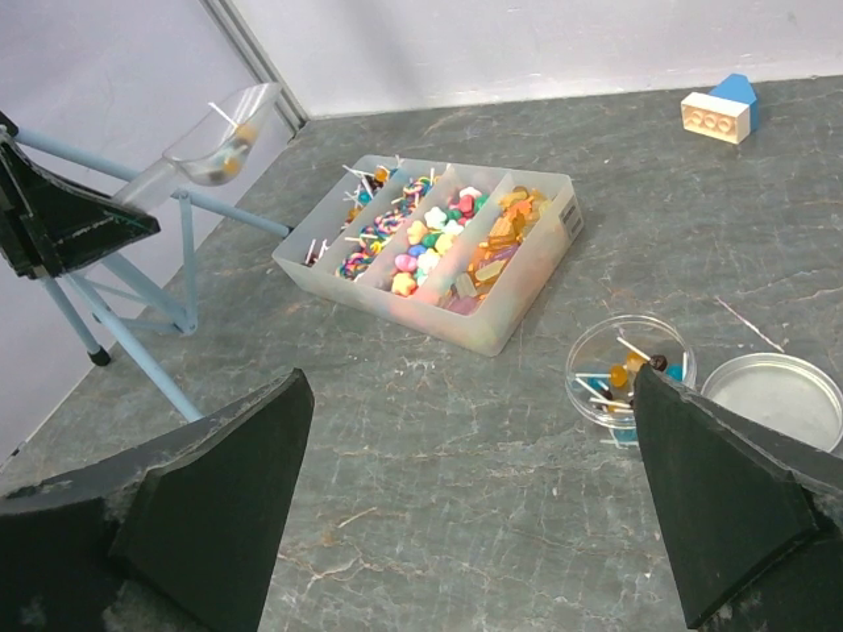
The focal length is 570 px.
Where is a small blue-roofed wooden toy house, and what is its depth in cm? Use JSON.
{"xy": [719, 108], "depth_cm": 53.1}
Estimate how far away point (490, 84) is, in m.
0.770
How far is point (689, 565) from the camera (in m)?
0.110
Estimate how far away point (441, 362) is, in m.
0.503
